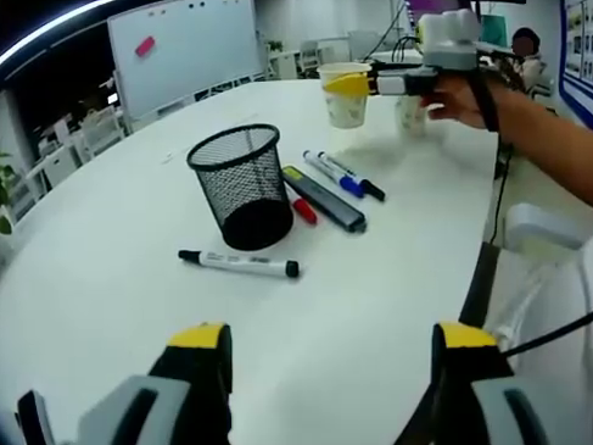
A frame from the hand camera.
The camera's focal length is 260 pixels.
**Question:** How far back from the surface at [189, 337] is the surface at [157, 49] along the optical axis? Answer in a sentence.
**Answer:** From the viewpoint, the surface at [157, 49] is farther than the surface at [189, 337] by approximately 84.5 cm.

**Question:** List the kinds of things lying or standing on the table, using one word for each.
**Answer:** Markers, holder, cups

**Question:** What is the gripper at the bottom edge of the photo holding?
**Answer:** Nothing, it is empty.

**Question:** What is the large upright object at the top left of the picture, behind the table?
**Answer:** It is a whiteboard.

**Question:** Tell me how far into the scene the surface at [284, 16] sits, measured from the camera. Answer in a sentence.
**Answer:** Seen from the camera, the surface at [284, 16] lies at a depth of 408.3 cm.

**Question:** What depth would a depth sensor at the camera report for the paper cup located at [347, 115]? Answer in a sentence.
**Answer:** Judging by eye, the paper cup located at [347, 115] is 31.5 cm from the camera.

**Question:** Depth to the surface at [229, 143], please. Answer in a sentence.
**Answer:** Judging by eye, the surface at [229, 143] is 25.4 cm from the camera.

